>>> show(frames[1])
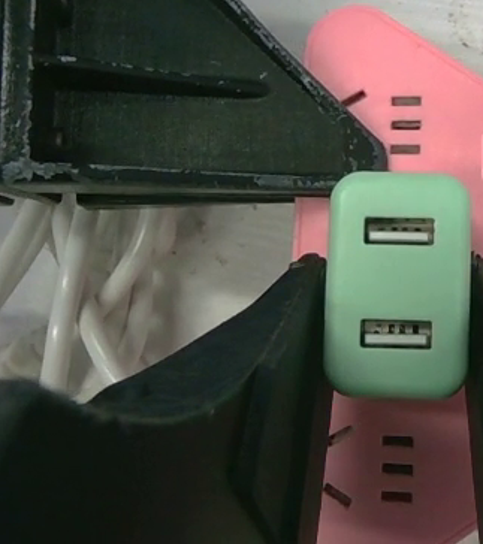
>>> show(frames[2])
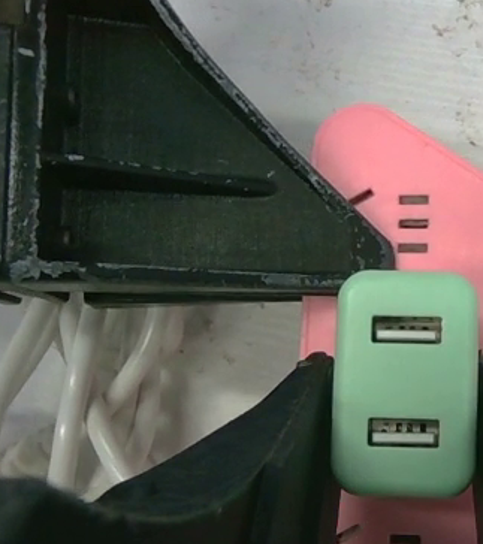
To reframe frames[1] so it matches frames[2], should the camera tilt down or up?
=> up
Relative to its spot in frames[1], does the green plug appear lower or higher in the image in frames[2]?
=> lower
